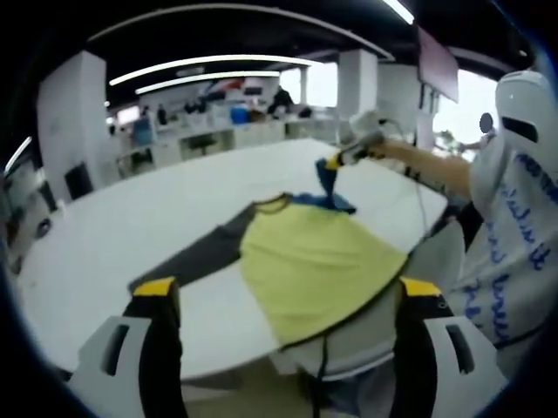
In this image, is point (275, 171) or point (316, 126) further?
point (316, 126)

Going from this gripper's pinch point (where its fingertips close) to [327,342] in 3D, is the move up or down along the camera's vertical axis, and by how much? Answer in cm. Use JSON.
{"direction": "down", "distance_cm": 19.2}

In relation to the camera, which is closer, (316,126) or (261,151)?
(261,151)

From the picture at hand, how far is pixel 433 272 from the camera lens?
0.32m

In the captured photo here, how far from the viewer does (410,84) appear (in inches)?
121.54

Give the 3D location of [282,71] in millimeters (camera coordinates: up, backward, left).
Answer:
(4242, -4886, 88)

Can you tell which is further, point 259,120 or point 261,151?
point 259,120

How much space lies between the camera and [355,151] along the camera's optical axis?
16.46 inches

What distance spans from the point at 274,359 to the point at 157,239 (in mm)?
463

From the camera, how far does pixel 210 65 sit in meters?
4.22

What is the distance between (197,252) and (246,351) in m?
0.28

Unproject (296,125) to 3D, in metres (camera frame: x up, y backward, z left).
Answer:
(1.316, -2.947, -0.189)

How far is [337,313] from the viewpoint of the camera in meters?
0.30

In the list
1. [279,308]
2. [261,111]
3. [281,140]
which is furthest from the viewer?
[281,140]

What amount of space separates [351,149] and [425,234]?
37.7cm

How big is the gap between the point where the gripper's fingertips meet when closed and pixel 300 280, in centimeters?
27.5

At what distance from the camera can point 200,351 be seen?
0.22 meters

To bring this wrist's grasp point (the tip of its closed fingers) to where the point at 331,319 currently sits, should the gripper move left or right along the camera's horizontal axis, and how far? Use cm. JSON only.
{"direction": "right", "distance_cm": 8.8}

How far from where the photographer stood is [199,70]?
426.0cm

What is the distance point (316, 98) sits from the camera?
4.96m

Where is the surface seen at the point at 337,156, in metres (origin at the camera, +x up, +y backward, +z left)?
(0.126, -0.468, -0.138)

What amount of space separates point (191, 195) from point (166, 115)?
18.931 feet

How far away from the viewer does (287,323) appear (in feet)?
0.93

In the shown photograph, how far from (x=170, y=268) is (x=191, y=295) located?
10.5cm

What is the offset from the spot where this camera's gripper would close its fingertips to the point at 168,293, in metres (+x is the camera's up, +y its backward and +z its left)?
(0.002, 0.048, 0.060)

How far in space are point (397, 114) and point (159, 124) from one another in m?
6.92

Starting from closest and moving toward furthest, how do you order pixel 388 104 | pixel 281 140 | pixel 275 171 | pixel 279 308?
pixel 279 308 → pixel 275 171 → pixel 281 140 → pixel 388 104
